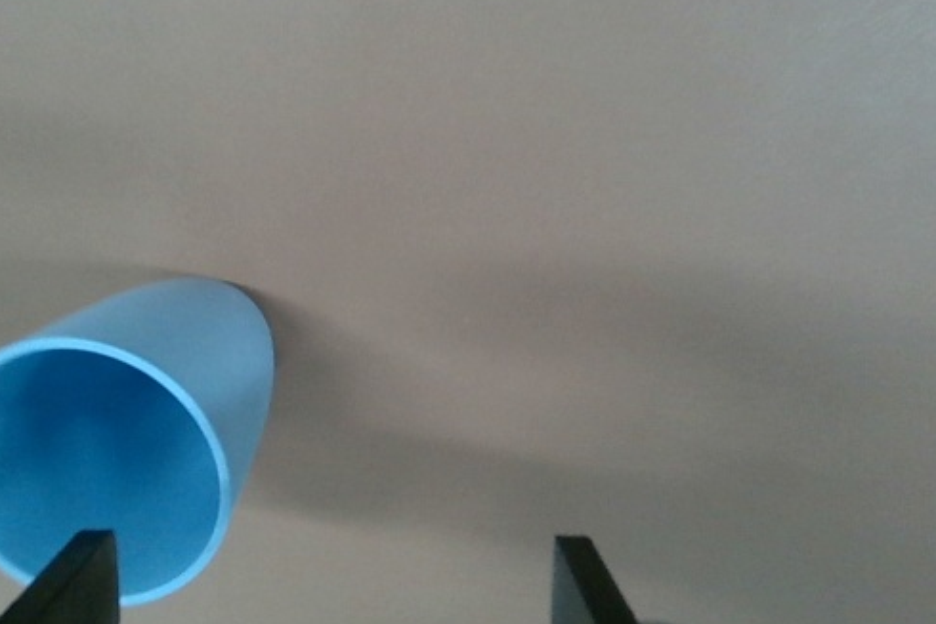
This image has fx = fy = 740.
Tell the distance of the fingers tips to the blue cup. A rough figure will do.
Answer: 13 cm
